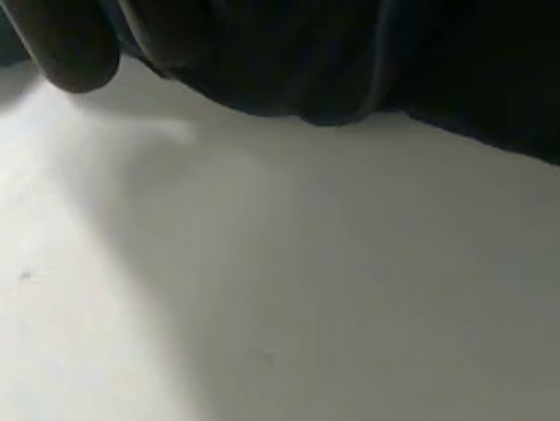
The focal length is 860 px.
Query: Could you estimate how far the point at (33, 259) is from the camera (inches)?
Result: about 7.4 inches
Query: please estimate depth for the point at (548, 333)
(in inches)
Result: about 5.7 inches
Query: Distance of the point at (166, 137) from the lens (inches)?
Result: about 7.7 inches
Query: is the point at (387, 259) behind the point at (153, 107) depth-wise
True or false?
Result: false
